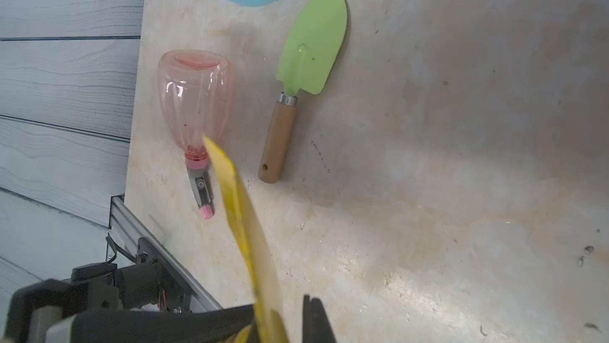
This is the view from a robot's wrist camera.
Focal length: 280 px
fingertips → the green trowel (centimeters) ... 21.4
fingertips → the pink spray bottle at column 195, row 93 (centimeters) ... 24.7
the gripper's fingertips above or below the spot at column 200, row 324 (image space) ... above
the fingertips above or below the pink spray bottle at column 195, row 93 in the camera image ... below
